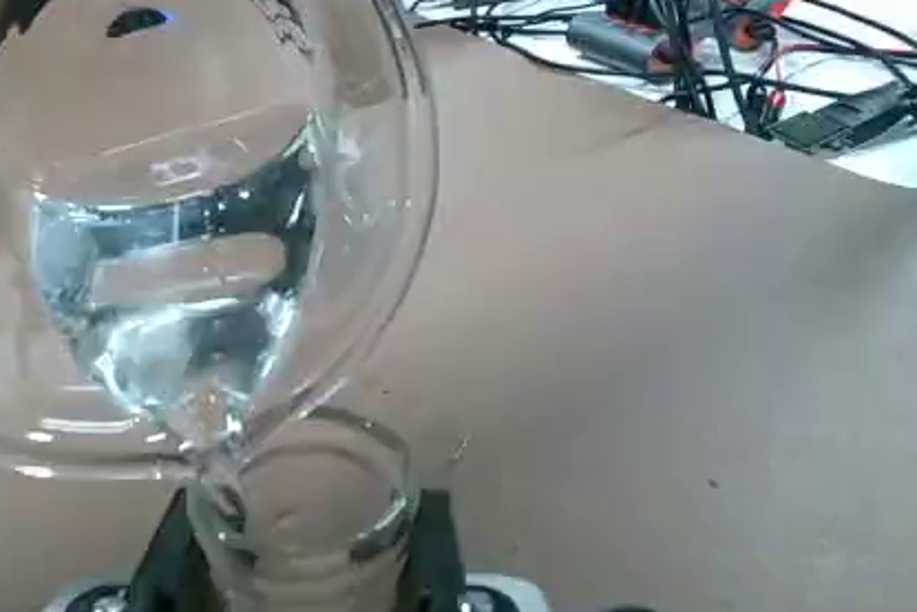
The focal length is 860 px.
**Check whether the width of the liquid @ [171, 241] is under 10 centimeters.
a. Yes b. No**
a

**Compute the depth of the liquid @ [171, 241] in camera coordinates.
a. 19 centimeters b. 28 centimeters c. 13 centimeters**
a

